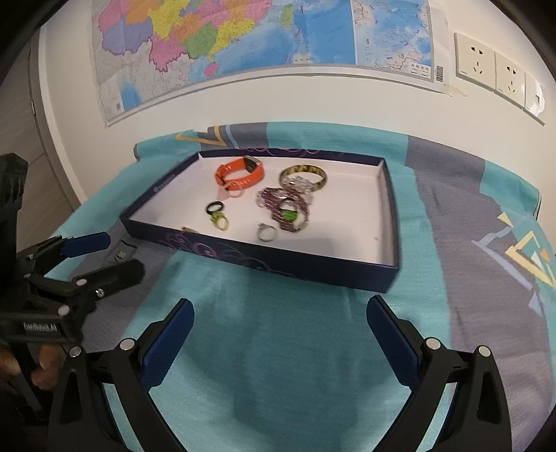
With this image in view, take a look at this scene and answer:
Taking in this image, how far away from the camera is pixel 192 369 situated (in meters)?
0.117

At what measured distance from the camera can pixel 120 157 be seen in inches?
22.59

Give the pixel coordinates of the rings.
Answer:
(218, 218)

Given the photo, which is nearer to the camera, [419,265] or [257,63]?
[419,265]

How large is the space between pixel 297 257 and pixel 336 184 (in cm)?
15.0

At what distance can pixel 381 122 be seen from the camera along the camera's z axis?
0.959 feet

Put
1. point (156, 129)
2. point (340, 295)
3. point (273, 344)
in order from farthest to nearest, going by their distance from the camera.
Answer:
1. point (156, 129)
2. point (340, 295)
3. point (273, 344)

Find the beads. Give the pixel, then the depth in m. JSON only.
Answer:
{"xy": [283, 204], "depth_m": 0.219}

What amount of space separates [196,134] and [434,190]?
47.0cm

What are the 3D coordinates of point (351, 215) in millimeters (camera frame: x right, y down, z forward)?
(75, -26, 210)

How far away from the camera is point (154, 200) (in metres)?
0.257

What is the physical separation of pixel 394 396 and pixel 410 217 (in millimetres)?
178

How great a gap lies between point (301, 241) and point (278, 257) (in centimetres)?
4.6

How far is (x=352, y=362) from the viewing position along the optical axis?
4.43 inches

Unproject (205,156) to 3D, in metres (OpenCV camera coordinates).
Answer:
(-0.127, -0.143, 0.329)

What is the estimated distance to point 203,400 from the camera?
0.101 m

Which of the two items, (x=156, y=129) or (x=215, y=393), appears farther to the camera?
(x=156, y=129)

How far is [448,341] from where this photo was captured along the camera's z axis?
10.4cm

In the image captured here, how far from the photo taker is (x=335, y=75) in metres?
0.266
